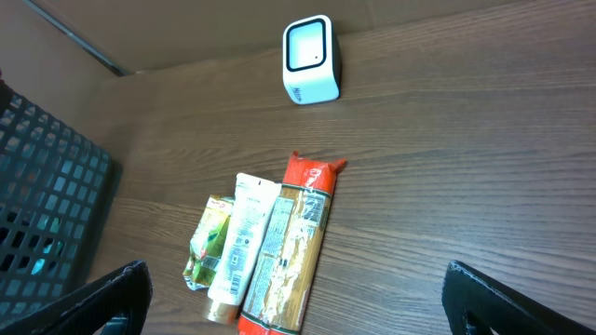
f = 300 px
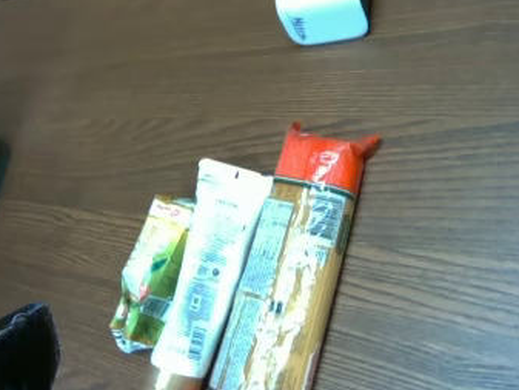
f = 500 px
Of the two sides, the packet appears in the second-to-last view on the left.
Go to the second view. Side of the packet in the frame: left.
